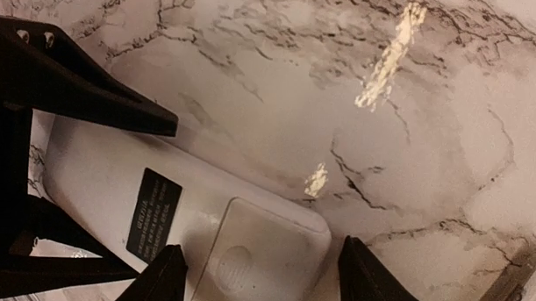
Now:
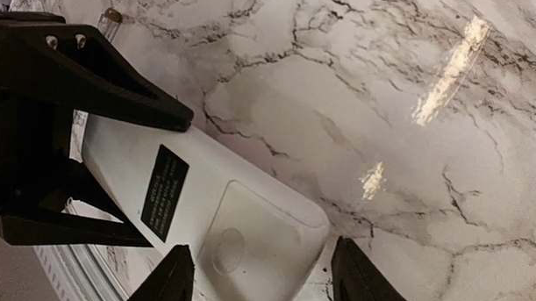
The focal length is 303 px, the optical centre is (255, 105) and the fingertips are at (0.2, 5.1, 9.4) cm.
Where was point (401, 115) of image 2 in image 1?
[272, 86]
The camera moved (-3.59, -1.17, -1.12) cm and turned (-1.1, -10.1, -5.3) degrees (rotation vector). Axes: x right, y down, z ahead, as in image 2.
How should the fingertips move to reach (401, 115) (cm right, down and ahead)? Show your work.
Match in image 1: (272, 86)
Lens distortion: too large to triangulate
Depth by eye: about 11.9 cm
Right of the camera: about 6.2 cm
Down from the camera: about 0.4 cm
Offset = (right, down, depth) - fingertips = (6.2, 0.4, 11.9) - (0.2, 5.1, 9.4) = (6.0, -4.7, 2.5) cm
Between the fingers? no
